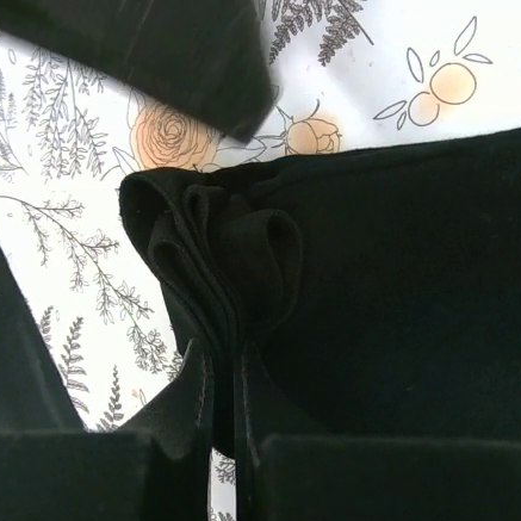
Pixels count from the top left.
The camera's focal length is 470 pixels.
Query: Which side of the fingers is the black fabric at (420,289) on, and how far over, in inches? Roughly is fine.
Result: right 2
